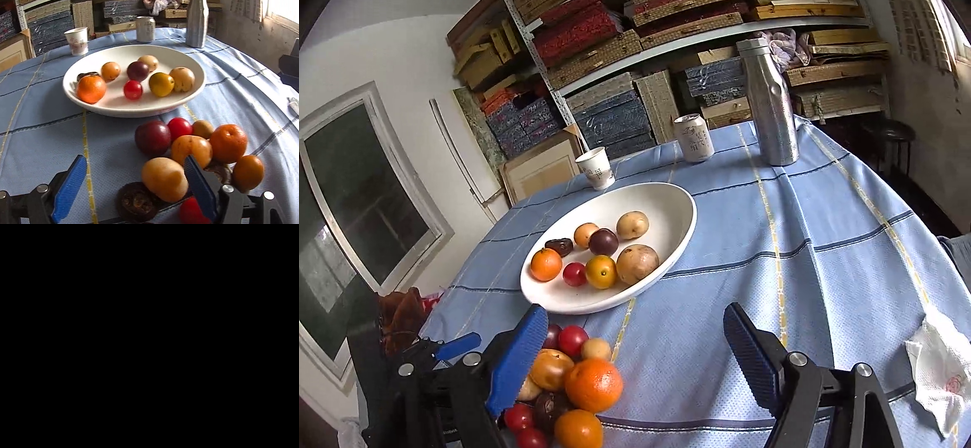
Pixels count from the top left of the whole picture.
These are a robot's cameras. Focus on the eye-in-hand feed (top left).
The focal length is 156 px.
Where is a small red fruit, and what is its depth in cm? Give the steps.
Location: (132, 89)
Edges: (133, 80), (133, 101)
Apparent span = 101 - 80 = 21 px
Physical span ~ 3.1 cm
Distance = focal length * physical span / apparent span = 156 * 3.1 / 21 = 23.0 cm
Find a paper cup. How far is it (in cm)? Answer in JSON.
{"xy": [77, 41], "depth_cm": 41.1}
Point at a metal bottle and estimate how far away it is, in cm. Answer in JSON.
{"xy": [197, 18], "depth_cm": 38.9}
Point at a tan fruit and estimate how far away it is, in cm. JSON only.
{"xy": [163, 182], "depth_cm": 11.7}
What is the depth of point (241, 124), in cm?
20.1
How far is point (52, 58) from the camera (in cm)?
46.0
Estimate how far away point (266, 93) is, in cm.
25.6
